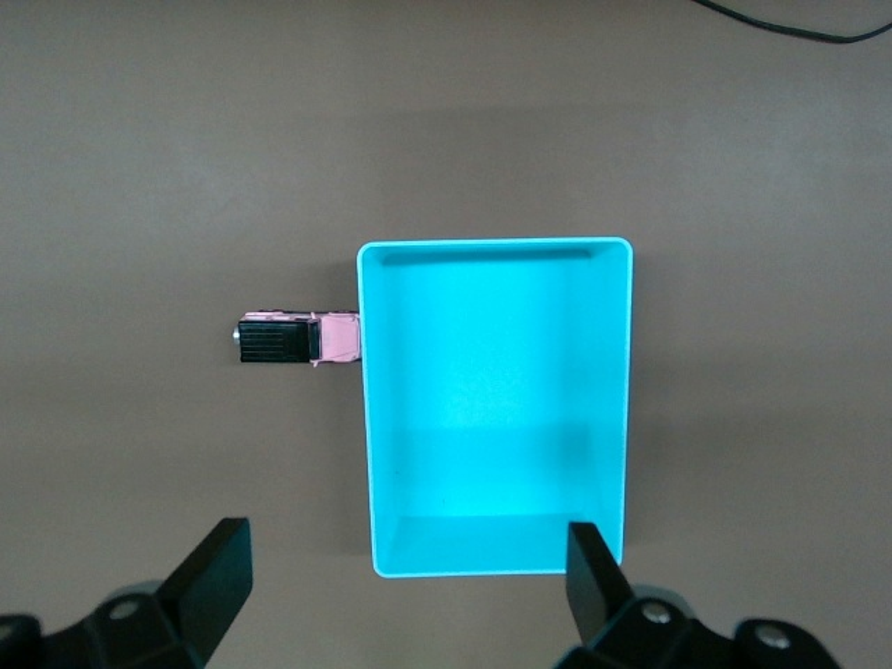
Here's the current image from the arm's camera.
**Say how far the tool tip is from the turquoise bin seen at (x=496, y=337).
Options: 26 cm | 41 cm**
41 cm

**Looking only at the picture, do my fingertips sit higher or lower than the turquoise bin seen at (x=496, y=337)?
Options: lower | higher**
lower

